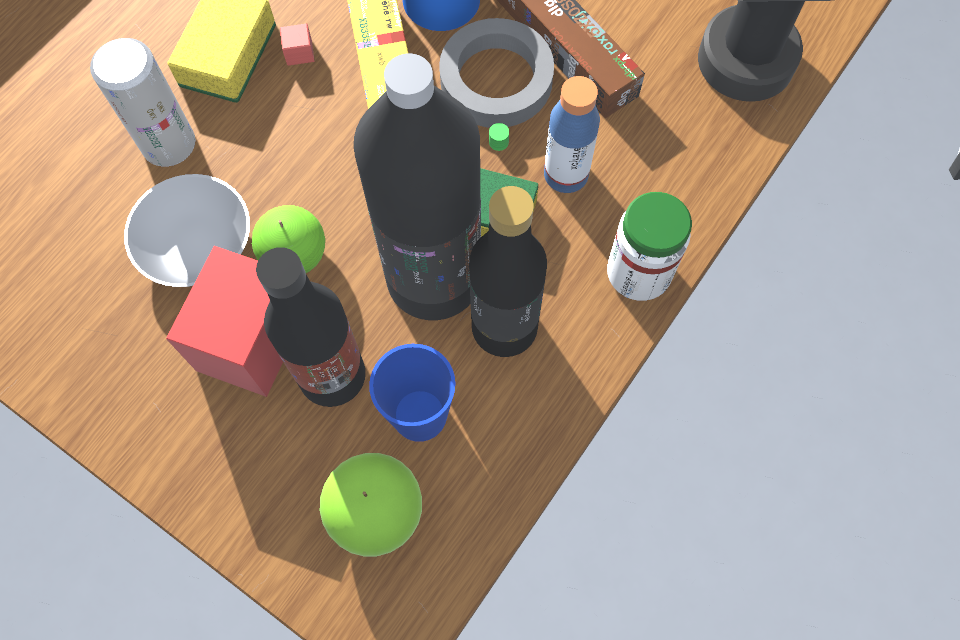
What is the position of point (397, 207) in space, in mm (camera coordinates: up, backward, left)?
(78, -658, 57)

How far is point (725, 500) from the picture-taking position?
172.4cm

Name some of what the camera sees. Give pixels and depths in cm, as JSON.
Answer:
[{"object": "cube", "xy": [297, 44], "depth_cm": 93.3}, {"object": "bottle", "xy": [507, 276], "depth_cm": 69.7}]

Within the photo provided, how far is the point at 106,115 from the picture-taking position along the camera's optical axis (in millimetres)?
937

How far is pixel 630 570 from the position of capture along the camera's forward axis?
1.681 metres

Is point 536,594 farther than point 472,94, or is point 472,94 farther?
point 536,594

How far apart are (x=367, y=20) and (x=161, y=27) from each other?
0.223m

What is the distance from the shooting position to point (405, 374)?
2.602ft

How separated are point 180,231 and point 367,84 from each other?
0.736ft

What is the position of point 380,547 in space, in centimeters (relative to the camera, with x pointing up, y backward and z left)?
(-17.6, -73.4, 7.7)

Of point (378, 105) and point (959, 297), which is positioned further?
point (959, 297)

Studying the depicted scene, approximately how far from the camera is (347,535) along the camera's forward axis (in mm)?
728

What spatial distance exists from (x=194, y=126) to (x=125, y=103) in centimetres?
12.2

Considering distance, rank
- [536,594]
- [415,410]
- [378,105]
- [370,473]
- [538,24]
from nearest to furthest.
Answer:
[378,105]
[370,473]
[415,410]
[538,24]
[536,594]

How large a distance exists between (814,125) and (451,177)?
1582 mm

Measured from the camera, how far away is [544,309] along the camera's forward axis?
2.824 ft

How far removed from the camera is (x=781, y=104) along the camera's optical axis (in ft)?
3.076

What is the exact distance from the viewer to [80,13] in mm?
981
